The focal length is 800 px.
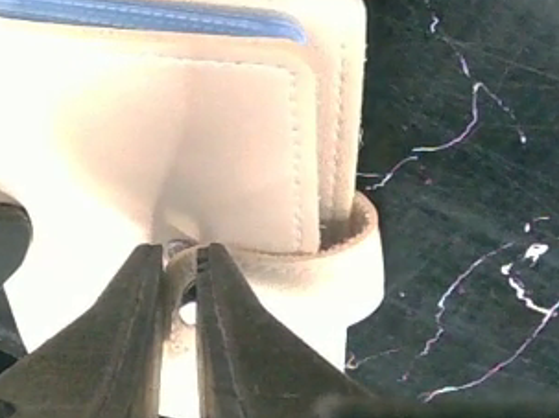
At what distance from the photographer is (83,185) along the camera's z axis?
0.504 ft

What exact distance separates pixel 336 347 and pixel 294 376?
0.09 m

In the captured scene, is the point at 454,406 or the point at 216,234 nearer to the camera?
the point at 454,406

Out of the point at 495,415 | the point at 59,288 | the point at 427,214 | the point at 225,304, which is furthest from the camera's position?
the point at 59,288

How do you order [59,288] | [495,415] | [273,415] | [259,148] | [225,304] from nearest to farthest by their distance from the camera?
[495,415]
[273,415]
[225,304]
[259,148]
[59,288]

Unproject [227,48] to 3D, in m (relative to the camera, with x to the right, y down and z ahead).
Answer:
(-0.008, -0.026, 0.126)

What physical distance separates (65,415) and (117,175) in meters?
0.08

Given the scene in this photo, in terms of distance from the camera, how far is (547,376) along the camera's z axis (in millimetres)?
184

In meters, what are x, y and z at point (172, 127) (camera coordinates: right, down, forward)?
(-0.019, -0.014, 0.138)

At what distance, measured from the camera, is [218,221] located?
0.493 ft

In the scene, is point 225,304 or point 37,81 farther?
point 37,81

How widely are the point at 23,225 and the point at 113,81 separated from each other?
47 millimetres

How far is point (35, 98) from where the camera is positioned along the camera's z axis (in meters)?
0.14

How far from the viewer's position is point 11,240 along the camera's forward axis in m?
0.16

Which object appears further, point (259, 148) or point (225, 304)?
point (259, 148)

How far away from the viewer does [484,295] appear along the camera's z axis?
17.1 centimetres

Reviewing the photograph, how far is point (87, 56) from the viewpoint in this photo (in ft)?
0.43

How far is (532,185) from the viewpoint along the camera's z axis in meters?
0.15

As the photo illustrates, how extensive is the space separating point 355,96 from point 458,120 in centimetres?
1.9

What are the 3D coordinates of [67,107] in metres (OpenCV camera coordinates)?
(-0.038, -0.018, 0.141)

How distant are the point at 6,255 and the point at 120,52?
0.06 metres

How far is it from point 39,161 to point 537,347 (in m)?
0.11

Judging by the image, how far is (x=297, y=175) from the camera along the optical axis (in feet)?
0.46
